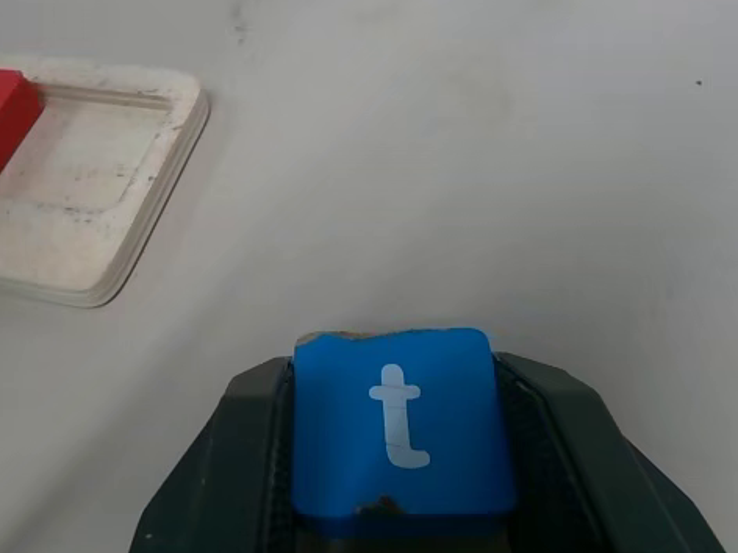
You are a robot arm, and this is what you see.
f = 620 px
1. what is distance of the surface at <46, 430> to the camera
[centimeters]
Approx. 10 cm
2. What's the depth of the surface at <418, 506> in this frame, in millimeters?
Approx. 78 mm
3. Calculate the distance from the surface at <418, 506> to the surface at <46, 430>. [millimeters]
Approx. 61 mm
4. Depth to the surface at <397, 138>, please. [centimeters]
Approx. 13 cm
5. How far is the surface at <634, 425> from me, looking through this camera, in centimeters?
Approx. 9 cm
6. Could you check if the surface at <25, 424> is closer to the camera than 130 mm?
Yes
